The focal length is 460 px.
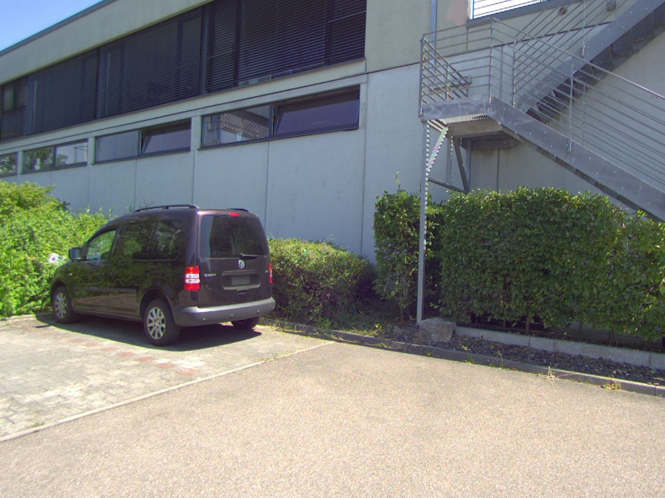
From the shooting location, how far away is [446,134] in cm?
770

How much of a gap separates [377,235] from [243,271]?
7.01 feet

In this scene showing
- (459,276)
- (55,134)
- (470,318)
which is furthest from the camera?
(55,134)

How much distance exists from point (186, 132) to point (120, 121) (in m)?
3.73

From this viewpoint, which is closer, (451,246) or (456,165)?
(451,246)

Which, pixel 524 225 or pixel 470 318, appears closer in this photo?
pixel 524 225

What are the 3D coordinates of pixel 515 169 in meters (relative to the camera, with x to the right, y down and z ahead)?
(3.29, -1.37, 8.13)

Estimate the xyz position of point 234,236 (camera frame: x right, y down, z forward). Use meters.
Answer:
(-1.38, -0.17, 6.49)

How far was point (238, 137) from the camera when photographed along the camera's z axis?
12.9 metres

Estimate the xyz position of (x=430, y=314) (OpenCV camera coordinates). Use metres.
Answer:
(1.42, 0.91, 6.60)

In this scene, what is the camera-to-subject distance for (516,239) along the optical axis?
5915 mm

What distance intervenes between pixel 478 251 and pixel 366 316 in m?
2.07

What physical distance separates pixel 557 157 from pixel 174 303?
5.34 m

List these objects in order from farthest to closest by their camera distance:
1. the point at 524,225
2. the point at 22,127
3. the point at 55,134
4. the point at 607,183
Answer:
the point at 22,127, the point at 55,134, the point at 524,225, the point at 607,183

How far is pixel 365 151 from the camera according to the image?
991cm

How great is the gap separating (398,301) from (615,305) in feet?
9.48

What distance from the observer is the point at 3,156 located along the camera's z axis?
21.7m

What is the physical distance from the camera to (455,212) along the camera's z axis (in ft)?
21.0

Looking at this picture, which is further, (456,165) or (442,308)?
(456,165)

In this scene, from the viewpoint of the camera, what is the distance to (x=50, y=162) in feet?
59.3

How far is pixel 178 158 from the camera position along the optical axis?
13456mm

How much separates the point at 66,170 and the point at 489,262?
16.7 metres

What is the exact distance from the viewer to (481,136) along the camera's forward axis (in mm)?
8432
